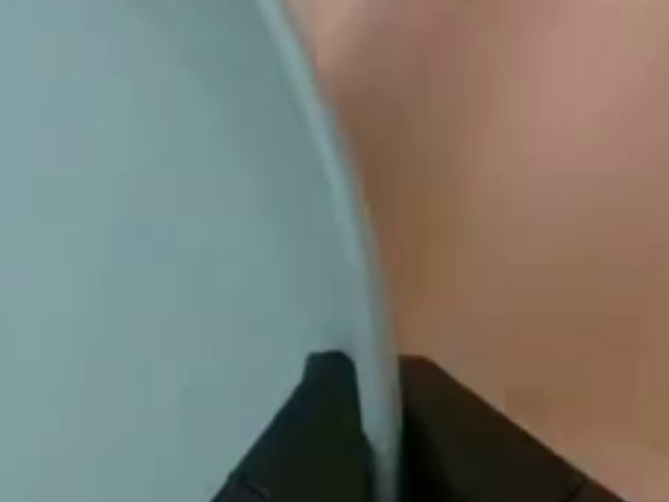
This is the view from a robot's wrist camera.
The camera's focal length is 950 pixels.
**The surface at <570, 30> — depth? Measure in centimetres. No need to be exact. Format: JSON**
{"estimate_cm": 16}

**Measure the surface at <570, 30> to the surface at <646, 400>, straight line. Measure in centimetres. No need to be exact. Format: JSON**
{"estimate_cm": 6}

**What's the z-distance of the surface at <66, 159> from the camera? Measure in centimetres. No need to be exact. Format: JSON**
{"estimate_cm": 13}

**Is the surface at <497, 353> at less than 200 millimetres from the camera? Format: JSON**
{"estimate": true}

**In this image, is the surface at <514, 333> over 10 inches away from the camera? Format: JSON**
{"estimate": false}

